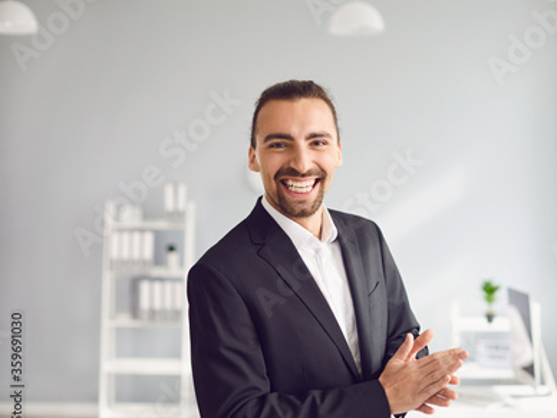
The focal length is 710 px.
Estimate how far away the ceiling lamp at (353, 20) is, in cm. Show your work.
Edge pixels: (327, 24), (385, 24)
Real size ≈ 36.1 cm
Apparent size = 385 - 327 = 58 px
Distance from the camera = focal length × real size / apparent size = 710 × 36.1 / 58 = 441.9 cm
